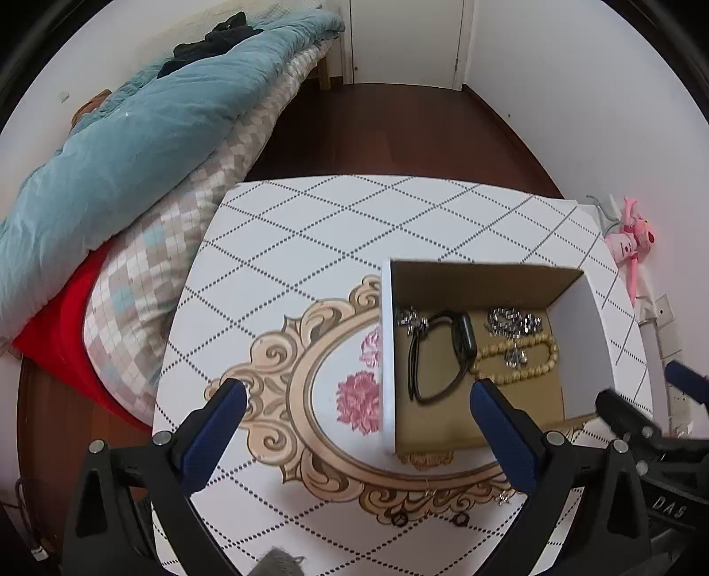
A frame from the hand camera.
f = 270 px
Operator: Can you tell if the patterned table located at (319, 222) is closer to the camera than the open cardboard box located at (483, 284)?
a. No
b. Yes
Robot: a
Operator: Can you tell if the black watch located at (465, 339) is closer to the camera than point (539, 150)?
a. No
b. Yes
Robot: b
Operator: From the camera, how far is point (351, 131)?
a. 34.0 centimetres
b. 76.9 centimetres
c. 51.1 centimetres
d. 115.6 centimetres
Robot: d
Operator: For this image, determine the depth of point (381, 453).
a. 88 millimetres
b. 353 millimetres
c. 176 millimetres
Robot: c
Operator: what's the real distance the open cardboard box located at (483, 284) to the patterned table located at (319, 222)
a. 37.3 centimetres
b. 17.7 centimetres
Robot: b
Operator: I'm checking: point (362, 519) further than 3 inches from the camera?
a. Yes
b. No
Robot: a
